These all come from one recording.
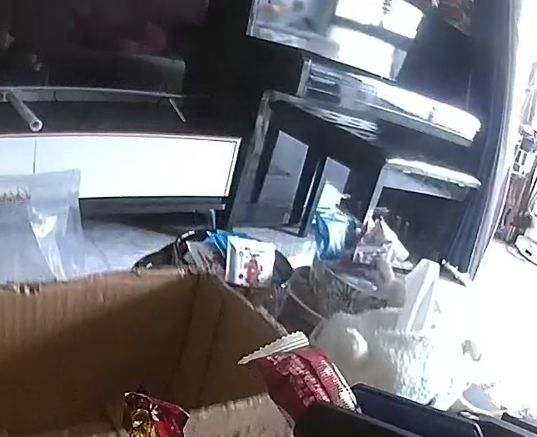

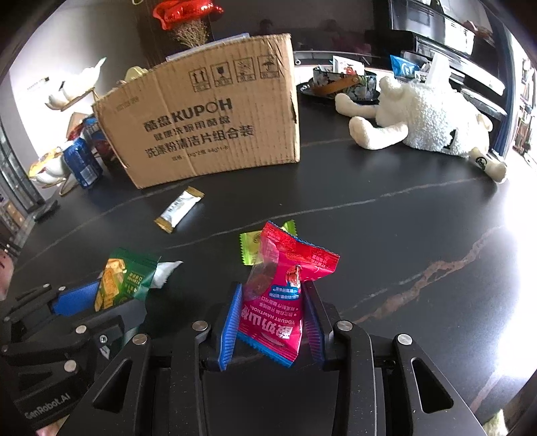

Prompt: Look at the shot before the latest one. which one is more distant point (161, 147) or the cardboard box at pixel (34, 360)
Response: Point (161, 147)

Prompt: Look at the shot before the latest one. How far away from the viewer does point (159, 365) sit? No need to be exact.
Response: 0.4m

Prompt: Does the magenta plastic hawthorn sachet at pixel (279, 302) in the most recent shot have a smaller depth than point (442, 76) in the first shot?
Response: Yes

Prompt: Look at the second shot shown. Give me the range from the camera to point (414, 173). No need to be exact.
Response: 0.2m

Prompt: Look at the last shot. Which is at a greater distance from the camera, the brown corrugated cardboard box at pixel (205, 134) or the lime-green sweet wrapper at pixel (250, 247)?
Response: The brown corrugated cardboard box

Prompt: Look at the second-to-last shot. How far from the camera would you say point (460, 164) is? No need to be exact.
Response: 2.2m

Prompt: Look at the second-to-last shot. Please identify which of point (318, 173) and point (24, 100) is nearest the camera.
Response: Point (24, 100)

